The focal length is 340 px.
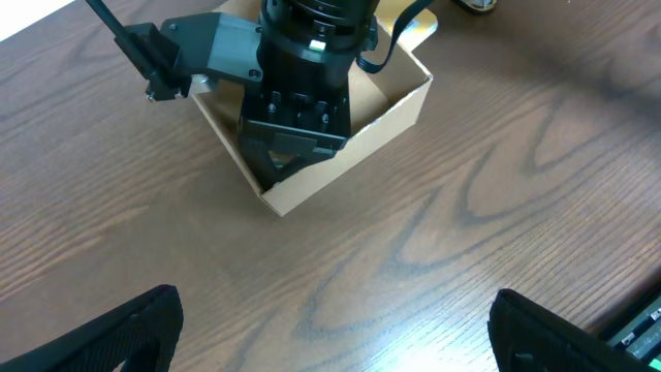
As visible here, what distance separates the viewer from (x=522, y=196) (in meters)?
0.371

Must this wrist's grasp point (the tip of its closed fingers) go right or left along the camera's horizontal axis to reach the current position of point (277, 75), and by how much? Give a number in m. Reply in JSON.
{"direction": "left", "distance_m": 0.032}

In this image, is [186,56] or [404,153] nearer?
[186,56]

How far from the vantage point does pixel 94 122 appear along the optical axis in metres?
0.426

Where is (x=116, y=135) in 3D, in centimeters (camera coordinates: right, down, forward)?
(-27.3, -6.4, 41.8)

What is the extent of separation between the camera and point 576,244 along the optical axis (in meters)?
0.355

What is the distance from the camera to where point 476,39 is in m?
0.429

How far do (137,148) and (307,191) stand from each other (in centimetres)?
22.5

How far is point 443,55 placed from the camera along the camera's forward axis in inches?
16.75

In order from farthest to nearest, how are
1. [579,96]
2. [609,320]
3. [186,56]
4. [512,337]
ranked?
[579,96] → [609,320] → [186,56] → [512,337]

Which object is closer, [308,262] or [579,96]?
[308,262]

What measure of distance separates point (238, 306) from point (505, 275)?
11.20 inches

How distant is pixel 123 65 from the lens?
1.469ft

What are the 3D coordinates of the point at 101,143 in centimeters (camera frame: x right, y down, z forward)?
(-29.1, -5.5, 41.7)

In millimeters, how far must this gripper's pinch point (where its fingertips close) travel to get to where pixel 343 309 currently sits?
272

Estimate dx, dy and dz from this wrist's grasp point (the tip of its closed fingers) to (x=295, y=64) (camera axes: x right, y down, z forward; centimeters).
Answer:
(-2.0, -10.1, 8.9)

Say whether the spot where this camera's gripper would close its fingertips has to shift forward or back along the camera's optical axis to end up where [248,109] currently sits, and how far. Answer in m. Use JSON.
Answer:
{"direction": "forward", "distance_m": 0.100}

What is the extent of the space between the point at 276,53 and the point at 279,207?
0.193 m

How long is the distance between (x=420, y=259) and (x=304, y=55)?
25.8cm

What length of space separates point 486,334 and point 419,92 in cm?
25.1

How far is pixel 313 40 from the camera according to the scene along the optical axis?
0.173 metres

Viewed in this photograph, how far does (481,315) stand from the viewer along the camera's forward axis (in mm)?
341

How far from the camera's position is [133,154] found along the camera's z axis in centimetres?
41.0

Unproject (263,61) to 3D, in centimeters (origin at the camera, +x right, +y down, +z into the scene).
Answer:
(-4.1, -7.3, 19.7)

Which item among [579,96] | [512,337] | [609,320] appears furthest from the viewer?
[579,96]

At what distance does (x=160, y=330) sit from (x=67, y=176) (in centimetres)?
42.8

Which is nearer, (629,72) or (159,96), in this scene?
(159,96)
